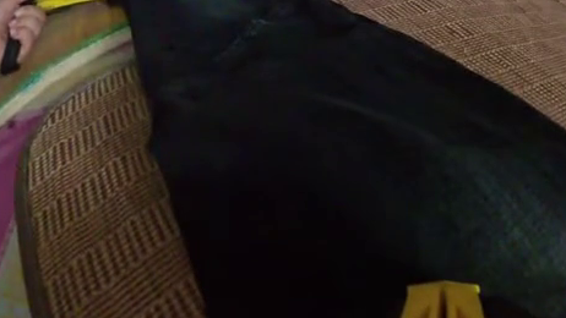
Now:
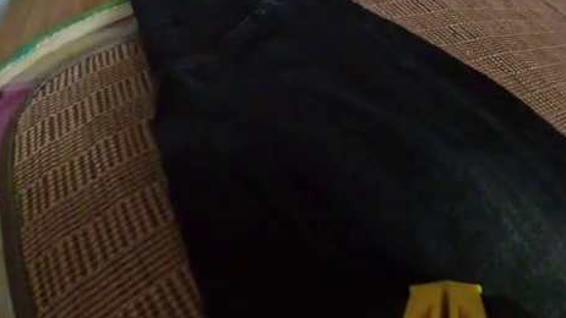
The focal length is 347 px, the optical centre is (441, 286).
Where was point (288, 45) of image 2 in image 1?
[283, 58]
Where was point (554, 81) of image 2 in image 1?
[556, 72]
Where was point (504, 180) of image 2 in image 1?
[501, 176]
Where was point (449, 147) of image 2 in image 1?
[444, 147]
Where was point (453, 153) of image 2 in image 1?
[449, 152]
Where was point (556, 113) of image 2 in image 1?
[559, 104]
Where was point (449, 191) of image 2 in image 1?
[443, 191]
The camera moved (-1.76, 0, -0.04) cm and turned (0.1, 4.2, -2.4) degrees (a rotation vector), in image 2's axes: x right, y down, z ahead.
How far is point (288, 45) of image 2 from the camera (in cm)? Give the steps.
In image 1: (283, 58)
Lens distortion: too large to triangulate
Estimated depth ≈ 24.7 cm
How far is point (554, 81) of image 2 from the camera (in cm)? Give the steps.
In image 1: (556, 72)
Lens distortion: too large to triangulate
Estimated depth ≈ 40.2 cm
